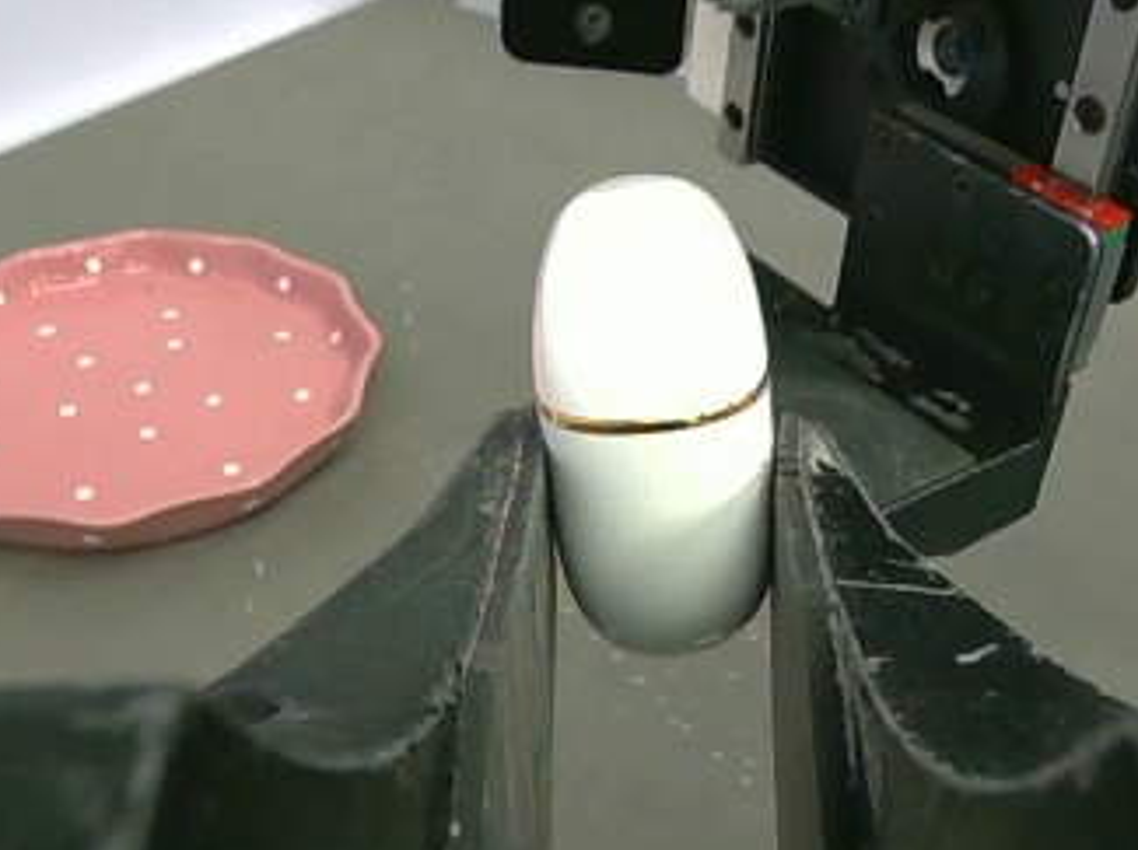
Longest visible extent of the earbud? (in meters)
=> 0.046 meters
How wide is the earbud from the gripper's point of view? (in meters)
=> 0.021 meters
